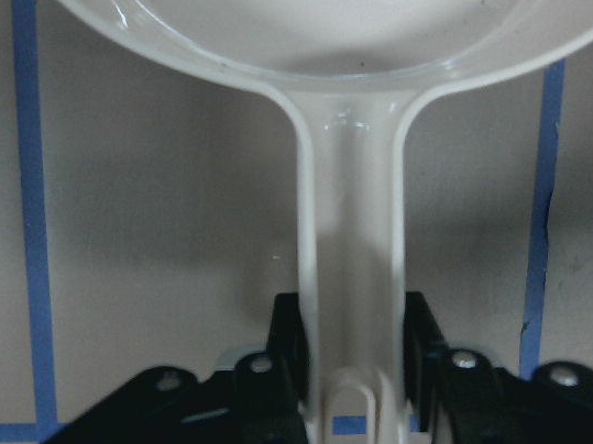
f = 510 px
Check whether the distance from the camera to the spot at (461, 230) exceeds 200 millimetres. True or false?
true

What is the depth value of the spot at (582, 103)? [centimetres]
roughly 24.5 centimetres

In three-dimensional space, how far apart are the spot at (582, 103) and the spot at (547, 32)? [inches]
roughly 4.2 inches

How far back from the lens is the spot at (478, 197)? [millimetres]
roughly 243 millimetres

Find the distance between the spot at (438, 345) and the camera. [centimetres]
roughly 11.7 centimetres

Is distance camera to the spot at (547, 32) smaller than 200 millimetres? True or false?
true

